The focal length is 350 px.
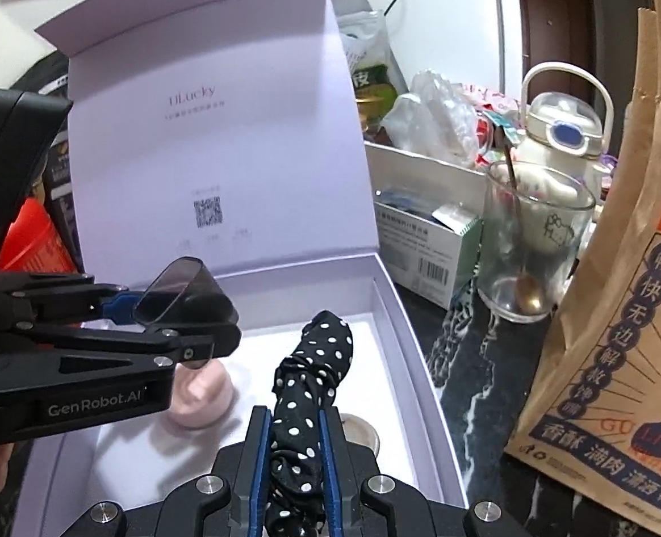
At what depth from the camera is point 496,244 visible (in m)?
0.244

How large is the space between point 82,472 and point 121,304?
0.412 ft

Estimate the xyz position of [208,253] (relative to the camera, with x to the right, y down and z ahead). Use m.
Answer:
(-0.084, -0.012, 0.232)

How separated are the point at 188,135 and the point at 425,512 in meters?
0.248

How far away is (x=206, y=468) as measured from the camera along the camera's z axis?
173 millimetres

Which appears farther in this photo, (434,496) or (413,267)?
(413,267)

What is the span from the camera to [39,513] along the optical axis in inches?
4.13

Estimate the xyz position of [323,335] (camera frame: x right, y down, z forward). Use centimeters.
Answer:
(-0.3, 2.9, 14.8)

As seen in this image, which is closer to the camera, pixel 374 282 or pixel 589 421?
pixel 589 421

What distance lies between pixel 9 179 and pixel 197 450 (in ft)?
0.606

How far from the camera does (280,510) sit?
0.274 ft

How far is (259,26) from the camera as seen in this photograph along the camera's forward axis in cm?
21.4

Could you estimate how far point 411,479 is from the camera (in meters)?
0.161

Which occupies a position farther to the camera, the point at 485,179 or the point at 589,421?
the point at 485,179

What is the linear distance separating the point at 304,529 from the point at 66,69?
36.6 cm

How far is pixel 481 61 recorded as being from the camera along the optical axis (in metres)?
0.661

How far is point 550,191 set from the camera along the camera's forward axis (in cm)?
25.5

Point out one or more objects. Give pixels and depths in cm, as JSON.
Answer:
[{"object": "dotted scrunchie", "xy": [310, 384], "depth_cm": 11.9}, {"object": "open lilac box", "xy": [421, 384], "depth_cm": 16.4}]
